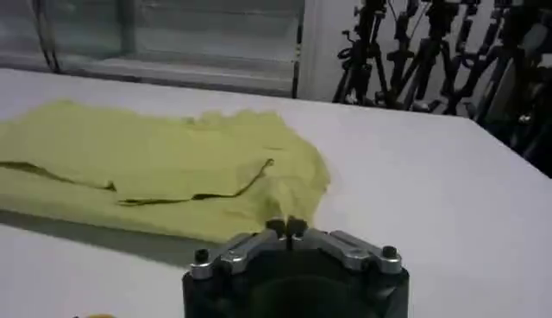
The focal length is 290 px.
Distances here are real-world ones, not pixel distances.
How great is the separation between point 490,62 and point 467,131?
2.776 feet

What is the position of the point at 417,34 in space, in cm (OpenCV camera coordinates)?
(54.1, -51.1, 111.4)

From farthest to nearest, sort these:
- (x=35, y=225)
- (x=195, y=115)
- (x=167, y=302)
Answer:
(x=195, y=115)
(x=35, y=225)
(x=167, y=302)

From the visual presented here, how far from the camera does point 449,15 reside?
1.03m

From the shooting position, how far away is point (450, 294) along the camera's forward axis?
21.6 centimetres

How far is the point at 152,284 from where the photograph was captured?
0.686ft

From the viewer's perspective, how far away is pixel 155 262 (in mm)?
227

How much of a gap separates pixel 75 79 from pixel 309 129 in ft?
2.04

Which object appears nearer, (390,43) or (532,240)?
(532,240)

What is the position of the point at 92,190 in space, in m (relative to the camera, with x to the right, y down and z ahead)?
(-0.197, 0.027, 0.299)

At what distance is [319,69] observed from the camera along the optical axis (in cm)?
147.7

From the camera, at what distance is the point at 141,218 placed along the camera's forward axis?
0.834 ft

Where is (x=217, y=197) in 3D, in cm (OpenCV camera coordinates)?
(-6.5, 3.5, 30.3)

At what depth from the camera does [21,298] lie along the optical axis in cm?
19.3

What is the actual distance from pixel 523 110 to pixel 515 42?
251mm

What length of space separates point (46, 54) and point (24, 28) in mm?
725

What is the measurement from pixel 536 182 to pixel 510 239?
0.17m

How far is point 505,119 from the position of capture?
3.457 ft

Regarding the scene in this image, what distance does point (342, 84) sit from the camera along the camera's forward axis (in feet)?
4.28

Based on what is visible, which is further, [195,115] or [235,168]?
[195,115]

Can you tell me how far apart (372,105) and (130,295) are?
3.644 ft

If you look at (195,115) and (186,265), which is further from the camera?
(195,115)

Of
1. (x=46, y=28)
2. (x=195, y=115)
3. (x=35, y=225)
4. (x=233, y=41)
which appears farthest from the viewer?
(x=233, y=41)
